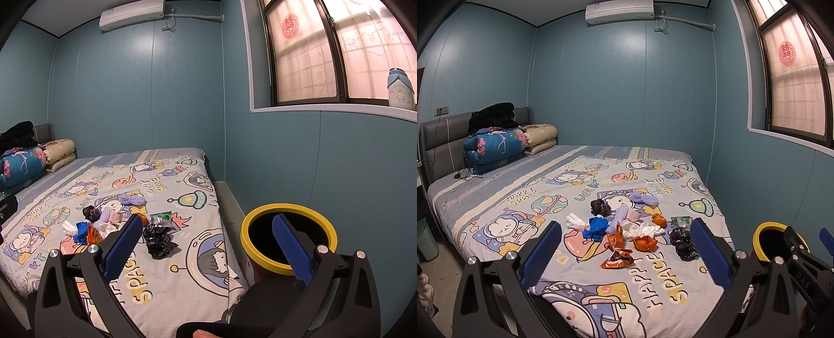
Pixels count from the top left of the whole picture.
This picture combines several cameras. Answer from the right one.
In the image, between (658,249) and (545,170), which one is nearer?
(658,249)

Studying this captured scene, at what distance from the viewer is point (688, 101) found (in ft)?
5.313

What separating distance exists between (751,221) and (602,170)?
108.8 cm

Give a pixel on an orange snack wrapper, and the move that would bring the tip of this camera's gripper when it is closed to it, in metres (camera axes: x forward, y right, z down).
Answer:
(617, 260), offset (0.252, -0.021, 0.187)

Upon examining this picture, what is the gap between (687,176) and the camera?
1.014 meters

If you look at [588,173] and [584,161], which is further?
[584,161]

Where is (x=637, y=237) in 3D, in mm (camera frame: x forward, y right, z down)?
(448, 33, 181)

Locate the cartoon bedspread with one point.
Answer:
(584, 283)

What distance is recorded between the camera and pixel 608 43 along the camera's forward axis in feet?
5.050

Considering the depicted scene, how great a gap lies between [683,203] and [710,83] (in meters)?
1.620

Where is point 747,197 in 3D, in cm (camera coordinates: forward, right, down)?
(86.0, 83.9, 14.7)

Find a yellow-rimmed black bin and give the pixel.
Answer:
(768,243)

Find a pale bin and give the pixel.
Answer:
(424, 239)

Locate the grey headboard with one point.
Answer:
(438, 135)

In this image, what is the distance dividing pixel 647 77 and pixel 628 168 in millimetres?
1241

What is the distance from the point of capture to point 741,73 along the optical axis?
2.719ft

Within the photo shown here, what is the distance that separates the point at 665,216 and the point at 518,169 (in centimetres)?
118.8

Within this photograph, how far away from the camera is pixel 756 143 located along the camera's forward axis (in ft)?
2.552

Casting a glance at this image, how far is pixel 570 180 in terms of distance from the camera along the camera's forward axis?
0.933 metres

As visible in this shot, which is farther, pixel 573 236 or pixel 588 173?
pixel 588 173

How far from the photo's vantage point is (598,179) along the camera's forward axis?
3.134 feet

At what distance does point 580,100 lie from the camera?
6.194ft
